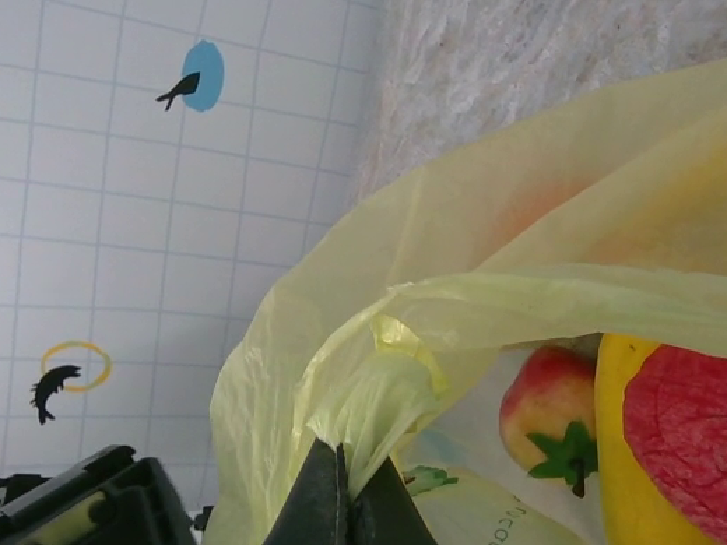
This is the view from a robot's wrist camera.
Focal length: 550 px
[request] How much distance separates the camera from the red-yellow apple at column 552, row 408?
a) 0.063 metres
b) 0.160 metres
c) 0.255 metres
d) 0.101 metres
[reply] c
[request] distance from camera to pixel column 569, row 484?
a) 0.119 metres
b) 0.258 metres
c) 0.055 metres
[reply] b
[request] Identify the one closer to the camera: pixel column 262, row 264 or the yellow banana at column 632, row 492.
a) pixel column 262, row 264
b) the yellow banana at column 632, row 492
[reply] b
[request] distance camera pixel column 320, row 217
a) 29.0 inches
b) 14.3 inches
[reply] a
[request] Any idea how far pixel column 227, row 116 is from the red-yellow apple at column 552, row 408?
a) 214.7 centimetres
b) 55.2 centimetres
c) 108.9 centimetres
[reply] b
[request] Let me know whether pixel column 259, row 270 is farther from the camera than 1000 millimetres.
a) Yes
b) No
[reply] b
